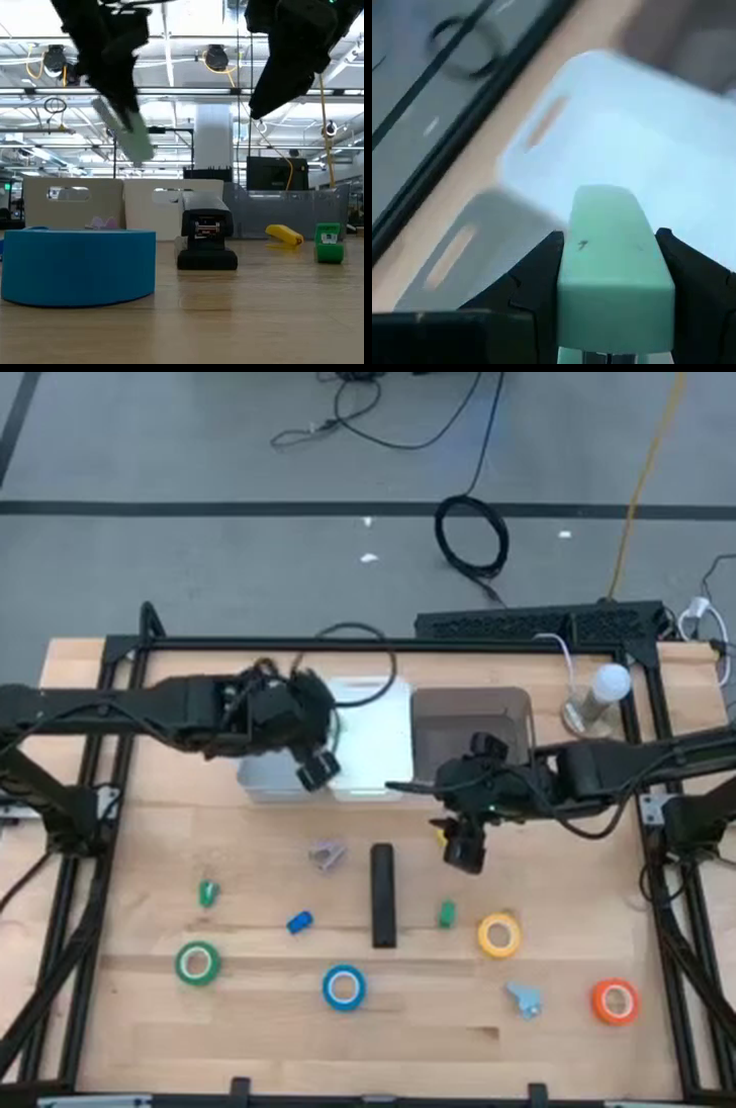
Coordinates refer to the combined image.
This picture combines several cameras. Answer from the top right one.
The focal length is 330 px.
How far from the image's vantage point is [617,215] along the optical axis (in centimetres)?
11.1

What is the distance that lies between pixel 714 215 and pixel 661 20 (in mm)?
221

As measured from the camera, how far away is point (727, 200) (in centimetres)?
27.3

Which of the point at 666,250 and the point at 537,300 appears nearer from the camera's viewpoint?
the point at 537,300

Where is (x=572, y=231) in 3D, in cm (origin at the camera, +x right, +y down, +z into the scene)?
(0.6, 1.5, 10.1)

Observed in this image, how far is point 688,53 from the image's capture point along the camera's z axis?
334 millimetres

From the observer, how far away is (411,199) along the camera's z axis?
13.96 inches

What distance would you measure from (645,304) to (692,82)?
30.5 centimetres

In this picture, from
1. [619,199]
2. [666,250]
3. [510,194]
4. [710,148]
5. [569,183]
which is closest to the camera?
[666,250]

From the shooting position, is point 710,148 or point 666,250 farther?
point 710,148

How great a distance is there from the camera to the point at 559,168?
1.053ft

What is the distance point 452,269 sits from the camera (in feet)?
0.91

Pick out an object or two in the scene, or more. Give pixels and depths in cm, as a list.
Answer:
- pale green stapler (609, 257): 8.3 cm

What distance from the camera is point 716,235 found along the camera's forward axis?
0.27m

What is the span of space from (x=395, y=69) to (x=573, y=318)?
1828 millimetres

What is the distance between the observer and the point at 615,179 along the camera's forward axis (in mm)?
309

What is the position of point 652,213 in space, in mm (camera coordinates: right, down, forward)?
(89, 28, 289)

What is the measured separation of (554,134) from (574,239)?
8.21 inches
